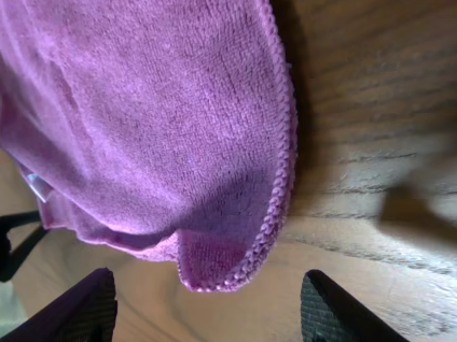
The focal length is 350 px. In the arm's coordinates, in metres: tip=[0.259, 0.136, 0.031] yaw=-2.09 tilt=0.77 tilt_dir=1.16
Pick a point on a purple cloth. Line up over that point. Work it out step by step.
Purple cloth: pixel (136, 60)
Going straight down, the gripper lands at: (254, 255)
Error right in the image ≈ -0.086 m
Error up in the image ≈ 0.043 m
Image right, in the arm's axes = (cos(yaw), sin(yaw)) = (cos(-2.09), sin(-2.09)) = (-0.496, -0.868)
Image up, in the arm's axes = (-sin(yaw), cos(yaw)) = (0.868, -0.496)
Move = error right × image right + error up × image up = -0.086 × (-0.496, -0.868) + 0.043 × (0.868, -0.496) = (0.080, 0.053) m
Target = tip + move = (0.259, 0.136) + (0.080, 0.053) = (0.339, 0.189) m
Distance to move = √(0.080² + 0.053²) = 0.096 m
Lined up to begin with (within 0.02 m)? 0.096 ≥ 0.02, so no
